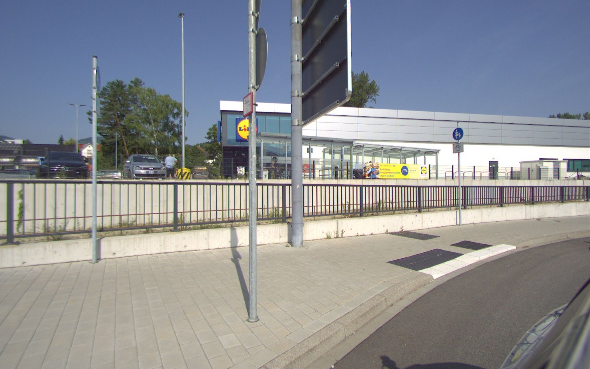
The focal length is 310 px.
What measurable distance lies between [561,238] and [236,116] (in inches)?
915

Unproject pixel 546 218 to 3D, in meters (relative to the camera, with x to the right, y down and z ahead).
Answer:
(10.47, 1.47, 12.51)

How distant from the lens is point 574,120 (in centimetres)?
3468

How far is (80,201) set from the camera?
12569mm

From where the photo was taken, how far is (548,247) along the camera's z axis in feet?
23.8

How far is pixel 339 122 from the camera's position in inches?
1140

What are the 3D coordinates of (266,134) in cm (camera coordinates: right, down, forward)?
(-141, -254, 1736)

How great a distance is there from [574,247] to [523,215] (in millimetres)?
5856

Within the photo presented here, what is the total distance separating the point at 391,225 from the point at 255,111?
6783mm

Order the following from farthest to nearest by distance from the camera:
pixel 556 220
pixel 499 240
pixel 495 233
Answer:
pixel 556 220, pixel 495 233, pixel 499 240

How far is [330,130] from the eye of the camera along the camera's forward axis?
28.8 metres

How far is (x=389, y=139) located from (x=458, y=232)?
22773mm

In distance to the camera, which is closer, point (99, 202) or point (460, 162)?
point (99, 202)

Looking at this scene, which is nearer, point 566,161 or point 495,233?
point 495,233

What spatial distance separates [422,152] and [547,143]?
17.9 metres

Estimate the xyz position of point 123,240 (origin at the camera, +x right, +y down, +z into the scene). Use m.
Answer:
(-5.72, 1.96, 10.44)

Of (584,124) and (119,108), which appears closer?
(584,124)

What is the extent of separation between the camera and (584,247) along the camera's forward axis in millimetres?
7326

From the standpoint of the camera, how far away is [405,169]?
70.9 ft

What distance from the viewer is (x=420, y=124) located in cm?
3073

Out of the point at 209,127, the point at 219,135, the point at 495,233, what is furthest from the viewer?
the point at 209,127

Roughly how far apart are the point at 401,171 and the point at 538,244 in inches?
560

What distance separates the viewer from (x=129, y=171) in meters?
13.6
